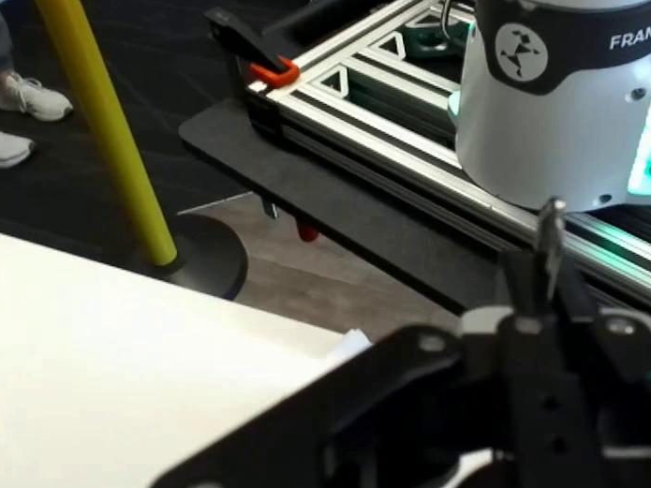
estimated 3D distance, pixel x=62, y=434 to pixel x=31, y=350 = 6.4 cm
front-most of pixel x=62, y=434, pixel x=189, y=140 = pixel x=62, y=434
camera range to pixel x=7, y=415 = 38.7 cm
